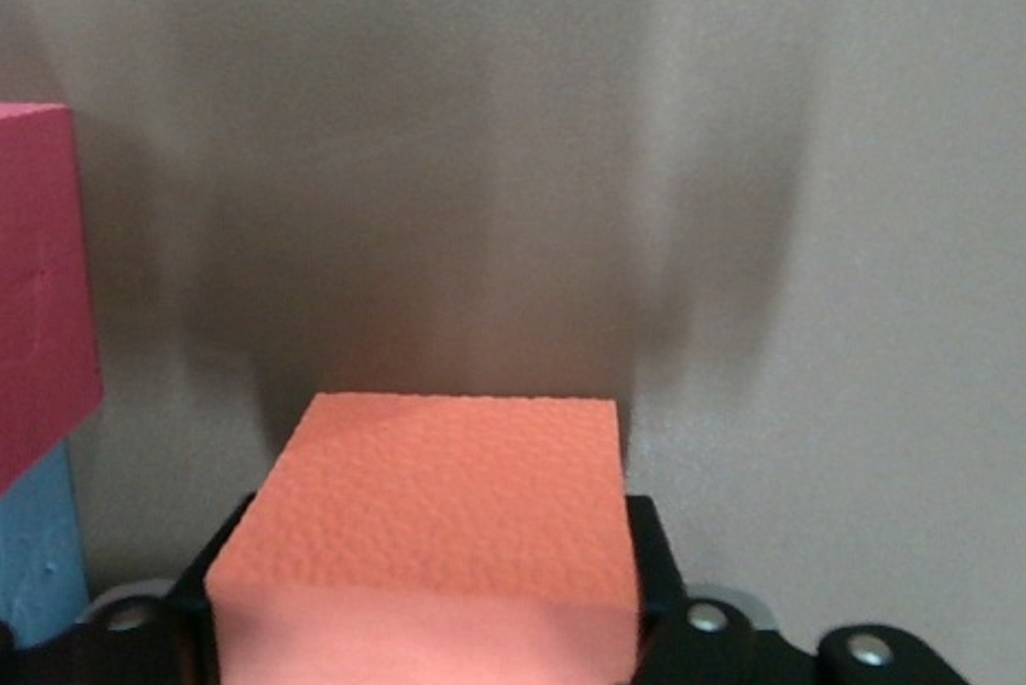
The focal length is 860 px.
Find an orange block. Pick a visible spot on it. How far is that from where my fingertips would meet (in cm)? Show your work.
Where the fingertips would meet: at (446, 565), depth: about 16.4 cm
Orange block: at (421, 584), depth: about 11.6 cm
Forward = object depth - fingertip depth = 11.6 - 16.4 = -4.8 cm
Right of the fingertips: about 0.0 cm
Down from the fingertips: about -1.6 cm
Straight-line distance = sqrt(forward^2 + right^2 + down^2) = sqrt((-4.8)^2 + 0.0^2 + (-1.6)^2) = 5.1 cm
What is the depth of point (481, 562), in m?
0.120
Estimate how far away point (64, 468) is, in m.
0.175
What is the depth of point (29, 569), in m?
0.164
